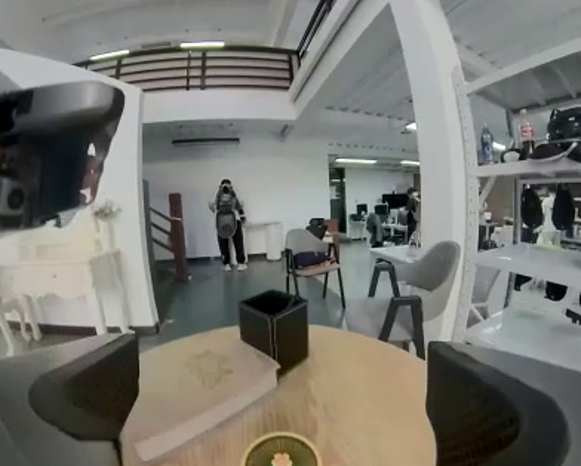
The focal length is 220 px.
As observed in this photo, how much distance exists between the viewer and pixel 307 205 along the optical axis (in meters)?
4.799

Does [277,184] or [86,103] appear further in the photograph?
[277,184]

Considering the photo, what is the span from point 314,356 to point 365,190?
5696 mm

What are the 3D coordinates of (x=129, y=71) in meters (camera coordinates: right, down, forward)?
(-2.510, -2.603, 2.653)

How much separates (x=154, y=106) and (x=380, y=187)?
17.421 feet

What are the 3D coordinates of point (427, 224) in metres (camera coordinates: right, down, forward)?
(0.757, -0.047, 1.158)

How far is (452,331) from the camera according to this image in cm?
111.3

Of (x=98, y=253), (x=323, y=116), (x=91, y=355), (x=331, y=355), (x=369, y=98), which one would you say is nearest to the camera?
(x=91, y=355)

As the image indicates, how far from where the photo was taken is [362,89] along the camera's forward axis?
108.26 inches

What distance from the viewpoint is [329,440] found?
213mm

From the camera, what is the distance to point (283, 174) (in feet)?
15.075

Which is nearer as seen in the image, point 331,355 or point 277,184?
point 331,355

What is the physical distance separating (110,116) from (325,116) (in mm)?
3827

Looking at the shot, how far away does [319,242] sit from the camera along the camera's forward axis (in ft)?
7.527

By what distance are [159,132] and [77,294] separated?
3672 millimetres

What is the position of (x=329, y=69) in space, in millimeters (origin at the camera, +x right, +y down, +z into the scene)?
(424, -1674, 2028)

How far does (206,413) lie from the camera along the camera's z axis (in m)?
0.215

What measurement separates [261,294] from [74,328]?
2.316 m

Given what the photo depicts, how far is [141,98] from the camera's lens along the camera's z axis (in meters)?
1.491

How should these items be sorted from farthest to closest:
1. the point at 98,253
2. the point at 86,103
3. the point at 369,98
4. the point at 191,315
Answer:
1. the point at 369,98
2. the point at 191,315
3. the point at 98,253
4. the point at 86,103

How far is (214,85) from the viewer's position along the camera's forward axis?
301.6 cm

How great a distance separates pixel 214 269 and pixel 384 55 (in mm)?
3991

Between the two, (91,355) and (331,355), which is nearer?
(91,355)
